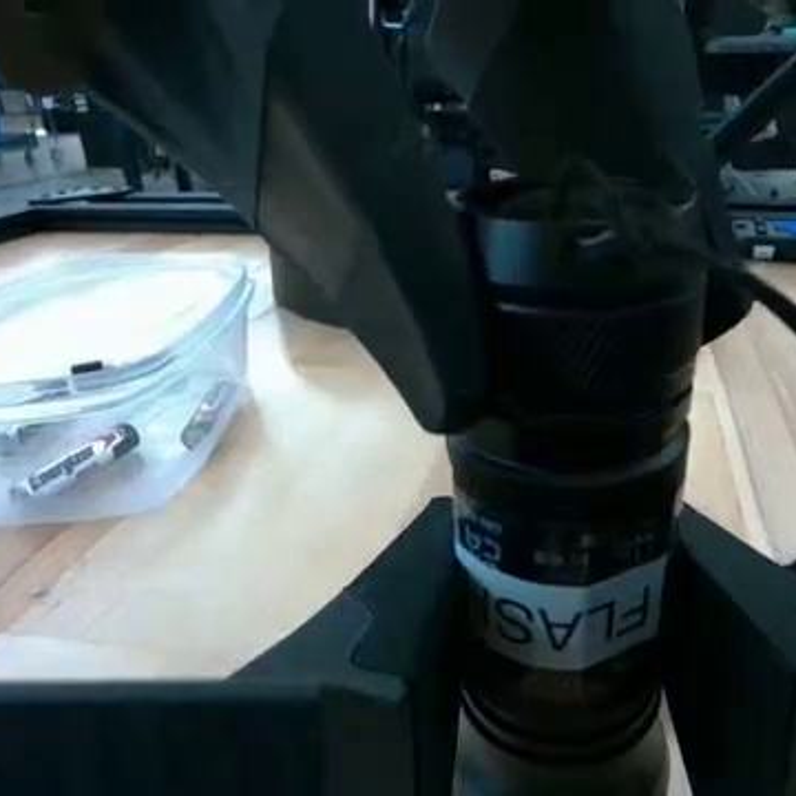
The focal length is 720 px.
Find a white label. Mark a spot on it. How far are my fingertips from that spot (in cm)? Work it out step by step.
Where the fingertips would meet: at (557, 530), depth ≈ 11.0 cm
White label: at (556, 629), depth ≈ 8.1 cm
Ahead = object depth - fingertip depth = 8.1 - 11.0 = -2.9 cm
Right of the fingertips ≈ -0.3 cm
Down from the fingertips ≈ 0.6 cm
Distance = √(ahead² + right² + down²) = √((-2.9)² + (-0.3)² + 0.6²) = 3.0 cm
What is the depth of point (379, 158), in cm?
6.5
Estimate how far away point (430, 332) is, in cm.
7.1
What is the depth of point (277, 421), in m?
0.262
